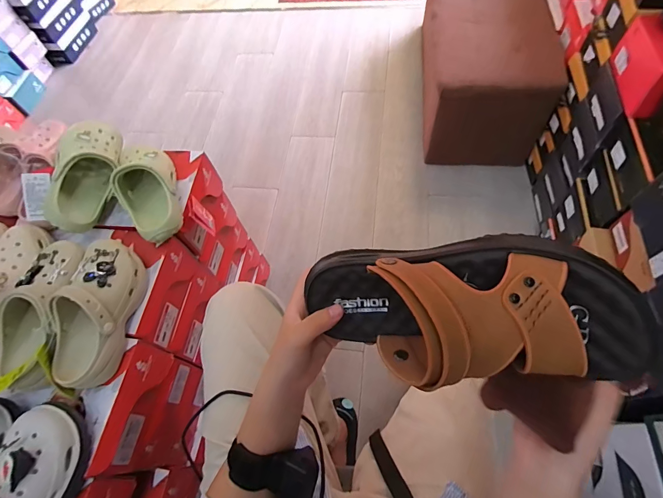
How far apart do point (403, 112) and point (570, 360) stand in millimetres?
1549

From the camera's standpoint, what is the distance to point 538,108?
1.200 meters

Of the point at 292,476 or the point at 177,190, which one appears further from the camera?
the point at 177,190

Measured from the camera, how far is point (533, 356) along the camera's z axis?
239 mm

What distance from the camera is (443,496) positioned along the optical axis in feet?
1.487

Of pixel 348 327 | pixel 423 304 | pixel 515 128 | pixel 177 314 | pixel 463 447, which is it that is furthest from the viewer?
pixel 515 128

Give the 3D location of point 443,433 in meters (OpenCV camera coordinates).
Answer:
(0.173, 0.285, 0.546)

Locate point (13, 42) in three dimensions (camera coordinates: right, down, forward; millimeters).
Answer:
(-1642, -1066, 1824)

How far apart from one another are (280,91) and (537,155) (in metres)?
1.198

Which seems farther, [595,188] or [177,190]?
[595,188]

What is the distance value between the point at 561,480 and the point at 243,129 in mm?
1705

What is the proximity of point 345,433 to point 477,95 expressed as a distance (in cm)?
108.5

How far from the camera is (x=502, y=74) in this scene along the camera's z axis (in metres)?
1.180

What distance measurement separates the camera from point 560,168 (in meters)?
1.166

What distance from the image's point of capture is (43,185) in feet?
2.328

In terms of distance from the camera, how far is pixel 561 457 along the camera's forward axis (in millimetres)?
295

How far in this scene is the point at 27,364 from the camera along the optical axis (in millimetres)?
537

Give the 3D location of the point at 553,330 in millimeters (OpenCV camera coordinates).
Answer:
(146, 53, 233)

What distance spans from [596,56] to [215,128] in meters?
1.483

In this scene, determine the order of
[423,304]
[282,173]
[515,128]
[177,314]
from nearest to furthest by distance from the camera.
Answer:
[423,304]
[177,314]
[515,128]
[282,173]

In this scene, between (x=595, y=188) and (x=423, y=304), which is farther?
(x=595, y=188)

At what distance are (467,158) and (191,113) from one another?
134.3cm

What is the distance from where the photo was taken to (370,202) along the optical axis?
1.405 metres
